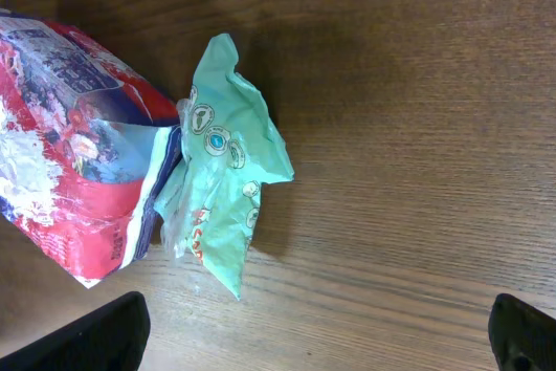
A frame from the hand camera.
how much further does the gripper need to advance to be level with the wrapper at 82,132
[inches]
3.5 in.

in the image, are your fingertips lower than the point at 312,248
Yes.

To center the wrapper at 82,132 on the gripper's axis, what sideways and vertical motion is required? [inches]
Left: 4.5 in, then up: 1.1 in.

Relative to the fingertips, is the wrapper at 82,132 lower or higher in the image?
Higher.

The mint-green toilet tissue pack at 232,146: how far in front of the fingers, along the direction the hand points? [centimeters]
6.8 cm.

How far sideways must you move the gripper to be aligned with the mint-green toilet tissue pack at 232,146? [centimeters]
Left: 3.6 cm.

